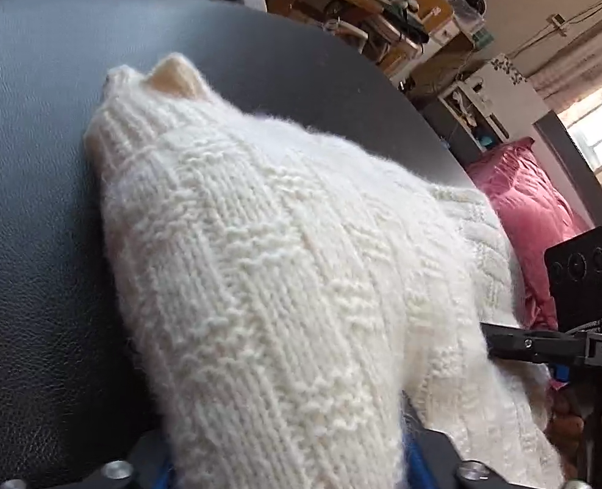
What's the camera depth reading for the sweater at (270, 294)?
About 86 millimeters.
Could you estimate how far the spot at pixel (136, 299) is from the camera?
The spot at pixel (136, 299) sits about 91 millimeters away.
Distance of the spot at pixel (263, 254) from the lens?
Somewhere near 90 millimeters.
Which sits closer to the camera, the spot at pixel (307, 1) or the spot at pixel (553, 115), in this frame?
The spot at pixel (307, 1) is closer.
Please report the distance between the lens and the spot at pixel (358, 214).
About 115 millimeters from the camera.
